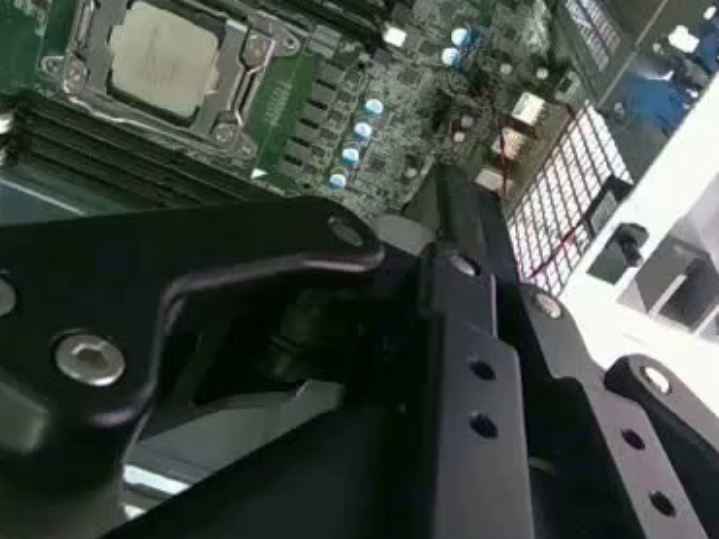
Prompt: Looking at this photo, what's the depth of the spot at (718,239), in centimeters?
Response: approximately 38.6 cm

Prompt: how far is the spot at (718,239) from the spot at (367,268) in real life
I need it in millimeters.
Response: approximately 328 mm

